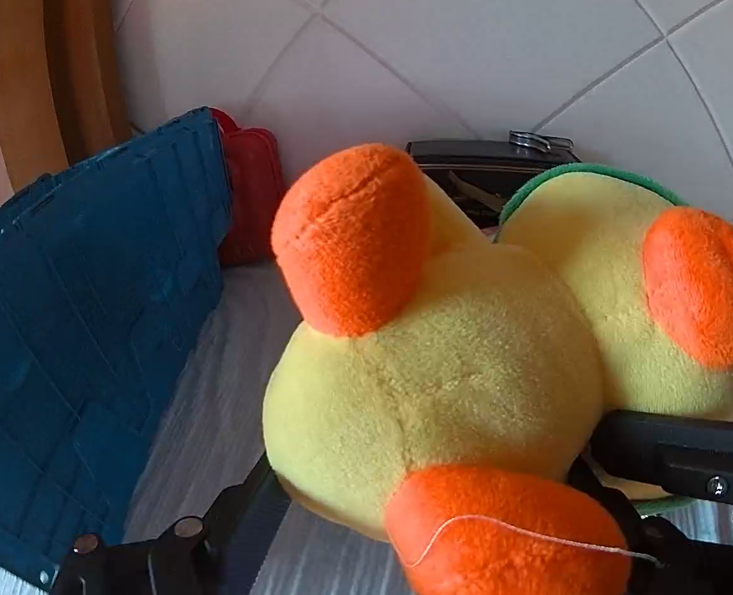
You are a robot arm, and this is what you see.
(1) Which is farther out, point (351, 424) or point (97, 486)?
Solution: Point (97, 486)
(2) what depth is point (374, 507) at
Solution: 0.077 m
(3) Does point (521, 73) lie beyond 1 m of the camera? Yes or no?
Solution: No
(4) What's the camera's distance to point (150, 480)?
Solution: 0.352 m
